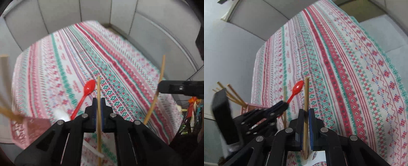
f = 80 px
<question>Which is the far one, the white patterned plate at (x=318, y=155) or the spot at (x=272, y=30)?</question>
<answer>spot at (x=272, y=30)</answer>
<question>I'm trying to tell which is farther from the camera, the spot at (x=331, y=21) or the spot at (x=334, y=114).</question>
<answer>spot at (x=331, y=21)</answer>
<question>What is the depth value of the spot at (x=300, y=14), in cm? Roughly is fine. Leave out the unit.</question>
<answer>37</answer>
